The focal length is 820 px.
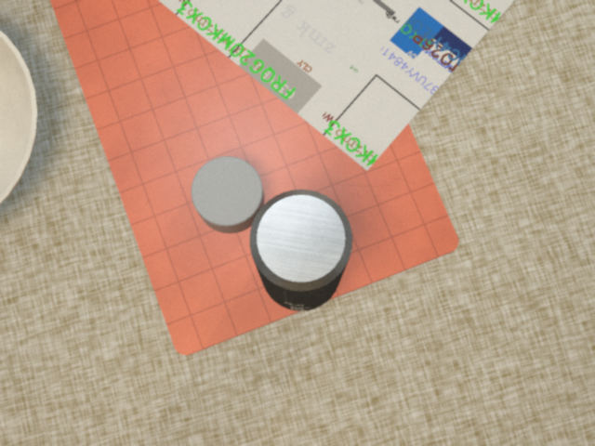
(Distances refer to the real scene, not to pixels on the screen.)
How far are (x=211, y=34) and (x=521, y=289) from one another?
0.277 meters

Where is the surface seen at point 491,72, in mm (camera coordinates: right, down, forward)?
(137, -106, 578)

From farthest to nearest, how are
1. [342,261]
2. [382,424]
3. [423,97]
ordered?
[423,97], [382,424], [342,261]

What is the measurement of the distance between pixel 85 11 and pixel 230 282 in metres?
0.221

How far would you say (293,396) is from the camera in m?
0.537

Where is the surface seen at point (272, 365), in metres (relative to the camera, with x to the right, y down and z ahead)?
(-0.016, 0.094, 0.540)

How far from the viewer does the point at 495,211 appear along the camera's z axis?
22.01 inches

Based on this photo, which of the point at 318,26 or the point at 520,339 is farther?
the point at 318,26

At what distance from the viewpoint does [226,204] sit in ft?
1.732

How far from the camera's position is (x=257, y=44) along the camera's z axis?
57.9 cm

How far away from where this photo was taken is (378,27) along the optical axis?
0.581m

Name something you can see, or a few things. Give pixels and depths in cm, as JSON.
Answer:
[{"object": "cylinder", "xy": [228, 194], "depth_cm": 52.9}]

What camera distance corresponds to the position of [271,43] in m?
0.579

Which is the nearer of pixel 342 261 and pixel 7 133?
pixel 342 261

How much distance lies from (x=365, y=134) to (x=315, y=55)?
67 millimetres

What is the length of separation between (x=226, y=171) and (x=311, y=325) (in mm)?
117

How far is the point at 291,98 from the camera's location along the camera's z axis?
0.572 metres

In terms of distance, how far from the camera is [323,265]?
0.415m
